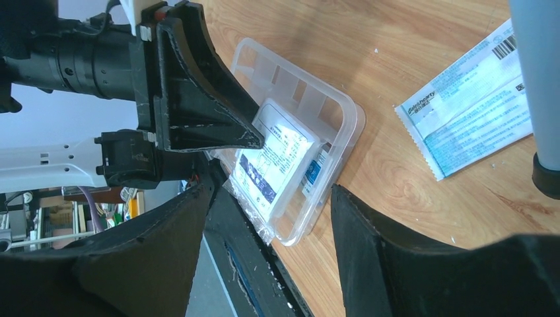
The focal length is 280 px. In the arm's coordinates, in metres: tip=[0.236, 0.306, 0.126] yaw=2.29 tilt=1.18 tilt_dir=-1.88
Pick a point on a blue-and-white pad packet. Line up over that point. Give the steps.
Blue-and-white pad packet: pixel (463, 115)
Where the gripper would land: (385, 183)
Offset right in the image ≈ 0.057 m
Offset up in the image ≈ 0.043 m
Image right, in the arm's axes = (cos(yaw), sin(yaw)) = (cos(2.29), sin(2.29)) = (-0.659, 0.752)
Image up, in the arm's axes = (-sin(yaw), cos(yaw)) = (-0.752, -0.659)
Move = offset right × image right + offset up × image up = 0.057 × (-0.659, 0.752) + 0.043 × (-0.752, -0.659) = (-0.070, 0.015) m
Target = tip + move = (0.236, 0.306) + (-0.070, 0.015) = (0.166, 0.321) m
Length of the move = √((-0.070)² + 0.015²) = 0.072 m
Lined up already (within 0.02 m)? 0.072 ≥ 0.02, so no
